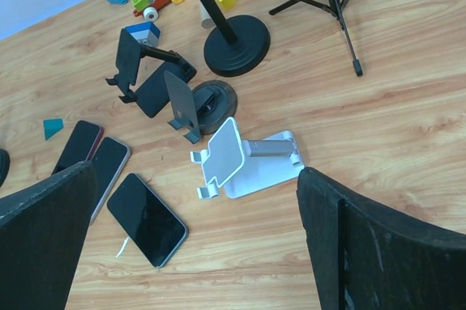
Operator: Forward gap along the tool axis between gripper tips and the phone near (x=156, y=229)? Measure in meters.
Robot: 0.124 m or so.
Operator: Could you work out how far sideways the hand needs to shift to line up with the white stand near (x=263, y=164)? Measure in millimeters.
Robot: About 78 mm to the right, I think.
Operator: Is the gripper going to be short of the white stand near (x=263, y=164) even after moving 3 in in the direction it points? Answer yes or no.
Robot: Yes
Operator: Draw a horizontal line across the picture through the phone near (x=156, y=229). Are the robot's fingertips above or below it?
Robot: In the picture, the robot's fingertips are above the phone near (x=156, y=229).
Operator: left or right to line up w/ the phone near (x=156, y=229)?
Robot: Left for the phone near (x=156, y=229).
